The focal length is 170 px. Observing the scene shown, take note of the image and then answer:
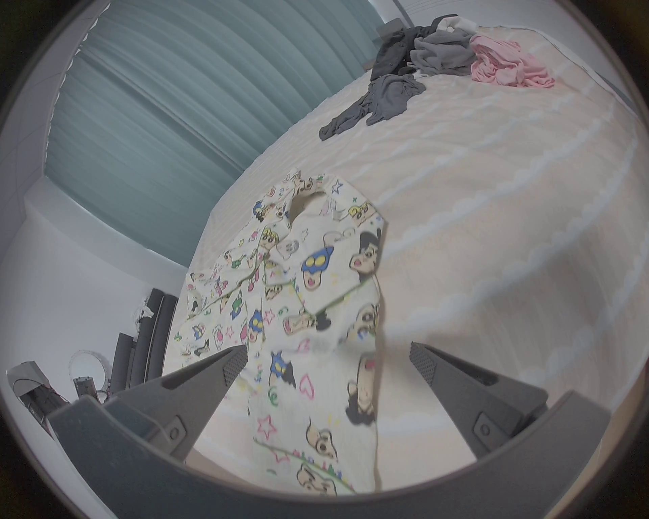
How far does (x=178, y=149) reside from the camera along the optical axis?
41.59 inches

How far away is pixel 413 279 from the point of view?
147 millimetres

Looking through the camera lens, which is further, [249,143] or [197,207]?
[197,207]

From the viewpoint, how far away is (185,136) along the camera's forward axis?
100.3cm

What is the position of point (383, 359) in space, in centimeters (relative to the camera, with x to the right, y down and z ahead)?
(5.0, 8.3, 13.1)

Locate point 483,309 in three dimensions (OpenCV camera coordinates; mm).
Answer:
(119, 37, 100)

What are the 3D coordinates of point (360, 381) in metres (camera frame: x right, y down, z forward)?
(0.029, 0.095, 0.119)

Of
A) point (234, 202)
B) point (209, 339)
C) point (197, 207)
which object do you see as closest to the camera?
point (209, 339)

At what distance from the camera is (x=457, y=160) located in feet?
0.535

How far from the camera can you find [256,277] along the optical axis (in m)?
0.297

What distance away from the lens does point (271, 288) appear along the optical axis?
0.837 ft

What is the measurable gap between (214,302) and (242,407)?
0.259m

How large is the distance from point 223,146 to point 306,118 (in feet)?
2.715

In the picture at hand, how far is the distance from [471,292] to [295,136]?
89.6cm

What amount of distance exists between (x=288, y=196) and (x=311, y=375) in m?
0.271

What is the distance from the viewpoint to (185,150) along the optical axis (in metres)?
1.089

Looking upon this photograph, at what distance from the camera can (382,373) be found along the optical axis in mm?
125

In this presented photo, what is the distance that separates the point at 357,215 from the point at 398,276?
0.333 feet

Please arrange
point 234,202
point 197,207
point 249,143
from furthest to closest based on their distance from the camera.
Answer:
1. point 197,207
2. point 249,143
3. point 234,202

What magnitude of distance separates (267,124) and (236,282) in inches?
54.78

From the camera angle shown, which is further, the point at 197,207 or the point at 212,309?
the point at 197,207

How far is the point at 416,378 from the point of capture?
0.354 feet

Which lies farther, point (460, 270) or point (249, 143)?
point (249, 143)
